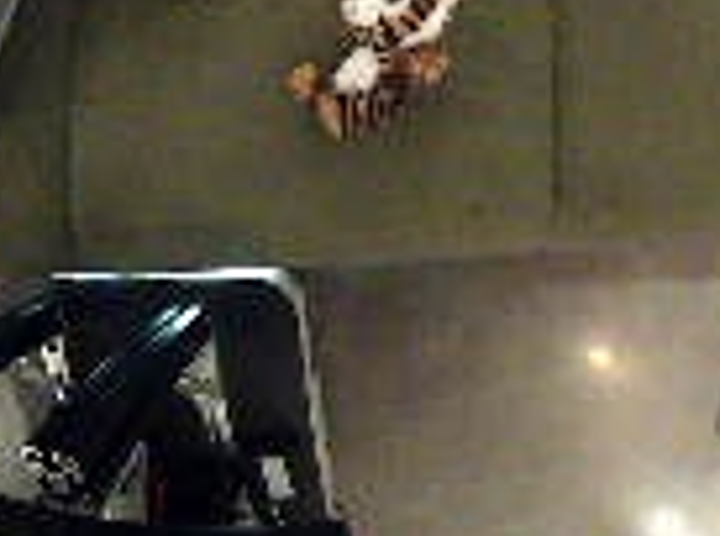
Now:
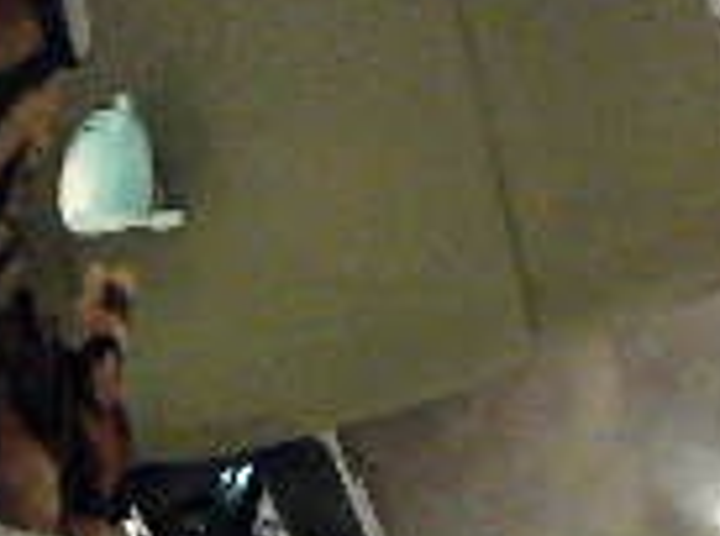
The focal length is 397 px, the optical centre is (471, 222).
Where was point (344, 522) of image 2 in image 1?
[293, 403]
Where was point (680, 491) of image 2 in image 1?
[632, 480]
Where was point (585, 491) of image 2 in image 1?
[542, 452]
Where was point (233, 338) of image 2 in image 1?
[231, 126]
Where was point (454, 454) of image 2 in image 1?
[419, 377]
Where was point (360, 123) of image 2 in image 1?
out of view
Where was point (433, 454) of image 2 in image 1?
[397, 372]
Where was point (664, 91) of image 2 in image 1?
[719, 30]
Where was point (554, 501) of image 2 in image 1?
[508, 455]
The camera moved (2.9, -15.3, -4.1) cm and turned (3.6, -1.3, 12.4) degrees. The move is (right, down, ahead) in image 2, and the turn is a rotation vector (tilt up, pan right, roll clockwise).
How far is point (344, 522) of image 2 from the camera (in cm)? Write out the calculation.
Same point in image 1: (293, 403)
Lens distortion: too large to triangulate
Estimated depth ≈ 52.8 cm
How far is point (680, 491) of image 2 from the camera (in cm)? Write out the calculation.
Same point in image 1: (632, 480)
Lens distortion: too large to triangulate
Estimated depth ≈ 121.8 cm
